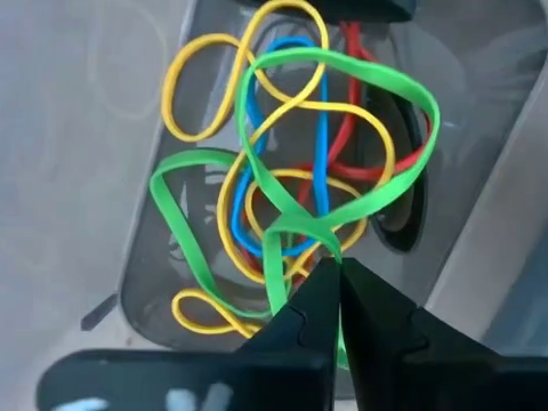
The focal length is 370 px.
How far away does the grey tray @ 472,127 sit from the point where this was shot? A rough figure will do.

131 mm

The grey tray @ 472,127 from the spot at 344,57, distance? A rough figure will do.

59 mm

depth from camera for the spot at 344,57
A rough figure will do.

108 mm

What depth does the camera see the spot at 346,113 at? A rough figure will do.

126 mm

